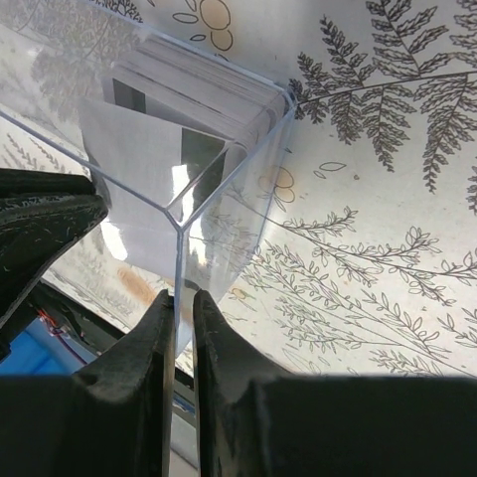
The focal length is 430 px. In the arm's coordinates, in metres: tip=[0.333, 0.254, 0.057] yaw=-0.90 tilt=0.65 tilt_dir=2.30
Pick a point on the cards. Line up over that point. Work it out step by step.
Cards: pixel (200, 89)
Spot straight below the gripper: (216, 260)
Error right in the picture ≈ -0.020 m
Error up in the picture ≈ 0.053 m
Picture right, in the arm's axes = (cos(yaw), sin(yaw)) = (cos(-0.90), sin(-0.90)) = (0.622, -0.783)
Picture up, in the arm's axes = (-sin(yaw), cos(yaw)) = (0.783, 0.622)
Move = error right · picture right + error up · picture up = -0.020 · (0.622, -0.783) + 0.053 · (0.783, 0.622) = (0.029, 0.049) m
Target = tip + move = (0.333, 0.254) + (0.029, 0.049) = (0.362, 0.303) m
Length of the move = √(0.029² + 0.049²) = 0.057 m
Already lined up (within 0.02 m)? 0.057 ≥ 0.02, so no
